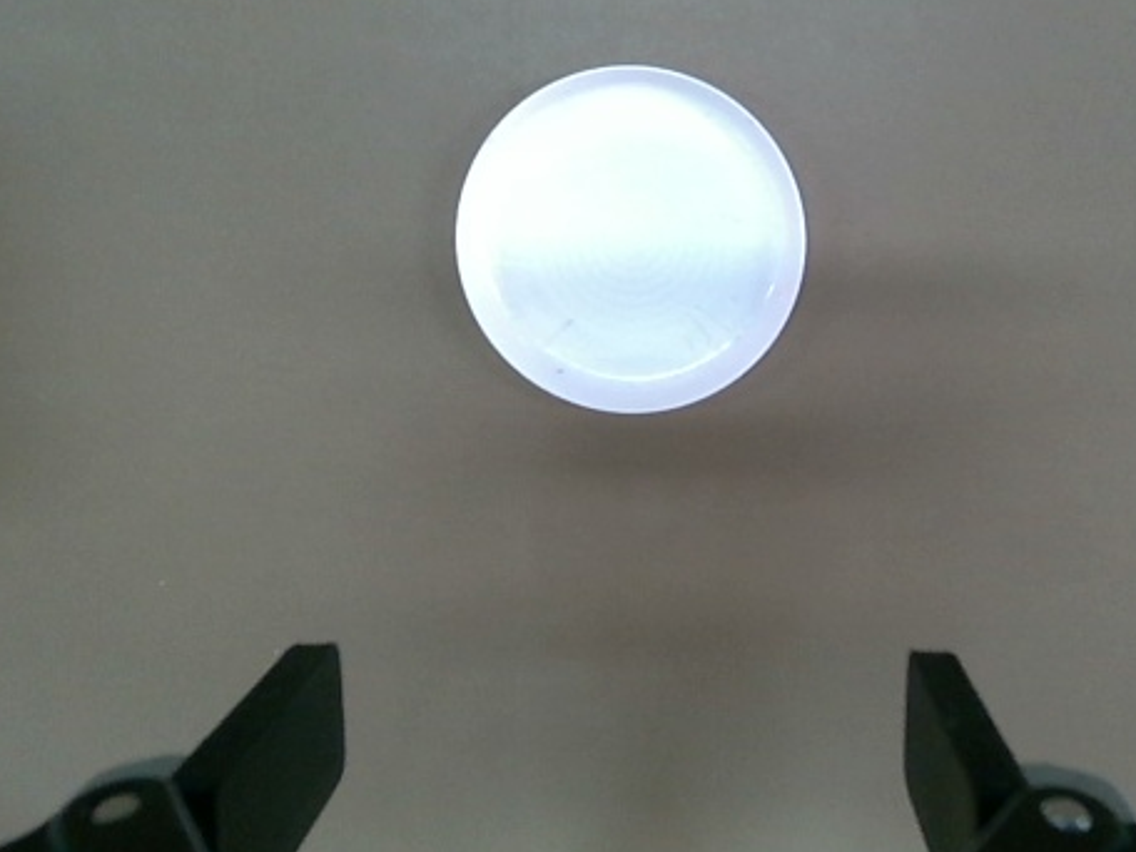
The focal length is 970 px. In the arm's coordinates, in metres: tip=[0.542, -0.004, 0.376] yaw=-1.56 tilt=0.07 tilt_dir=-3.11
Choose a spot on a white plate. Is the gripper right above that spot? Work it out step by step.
White plate: pixel (631, 225)
Spot straight below the gripper: (668, 306)
Gap right in the image ≈ -0.019 m
Gap up in the image ≈ 0.044 m
Image right, in the arm's axes = (cos(yaw), sin(yaw)) = (cos(-1.56), sin(-1.56)) = (0.011, -1.000)
Image up, in the arm's axes = (-sin(yaw), cos(yaw)) = (1.000, 0.011)
Move = gap right × image right + gap up × image up = -0.019 × (0.011, -1.000) + 0.044 × (1.000, 0.011) = (0.044, 0.019) m
Goal = tip + move = (0.542, -0.004) + (0.044, 0.019) = (0.586, 0.015) m
Distance to move = √(0.044² + 0.019²) = 0.048 m
Lined up (within 0.02 m)? 0.048 ≥ 0.02, so no
